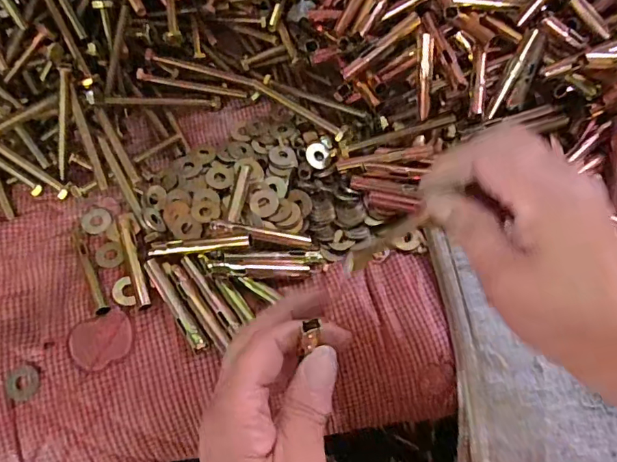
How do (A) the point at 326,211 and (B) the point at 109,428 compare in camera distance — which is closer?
(B) the point at 109,428

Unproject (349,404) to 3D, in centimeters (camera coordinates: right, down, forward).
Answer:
(2.5, 10.8, 30.2)

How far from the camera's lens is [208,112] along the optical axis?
381 mm

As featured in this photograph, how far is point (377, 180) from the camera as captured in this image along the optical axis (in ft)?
1.095

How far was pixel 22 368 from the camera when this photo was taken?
11.21 inches

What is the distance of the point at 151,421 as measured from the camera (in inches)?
11.27

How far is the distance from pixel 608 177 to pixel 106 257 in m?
0.344

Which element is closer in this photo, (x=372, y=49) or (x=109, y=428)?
(x=109, y=428)

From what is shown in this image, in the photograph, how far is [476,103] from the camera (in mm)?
329

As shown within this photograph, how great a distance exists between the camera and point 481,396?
0.298 meters

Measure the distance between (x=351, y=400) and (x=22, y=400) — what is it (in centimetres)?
19.5

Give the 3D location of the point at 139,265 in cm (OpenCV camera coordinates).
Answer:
(-10.8, 2.2, 30.8)

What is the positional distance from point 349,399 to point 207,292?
0.363ft

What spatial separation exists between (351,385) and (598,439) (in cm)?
15.8

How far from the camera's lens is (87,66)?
34.7 centimetres

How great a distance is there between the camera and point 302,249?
12.62 inches

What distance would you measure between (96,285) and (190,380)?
84 millimetres

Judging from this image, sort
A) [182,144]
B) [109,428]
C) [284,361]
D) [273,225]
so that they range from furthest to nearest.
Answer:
[182,144] > [273,225] > [109,428] > [284,361]

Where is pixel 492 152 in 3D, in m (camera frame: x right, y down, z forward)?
(0.079, -0.033, 0.207)

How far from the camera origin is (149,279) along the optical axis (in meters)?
0.303

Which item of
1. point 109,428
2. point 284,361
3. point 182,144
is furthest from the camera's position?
point 182,144

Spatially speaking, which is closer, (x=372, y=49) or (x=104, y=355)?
(x=104, y=355)

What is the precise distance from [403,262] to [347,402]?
0.099m
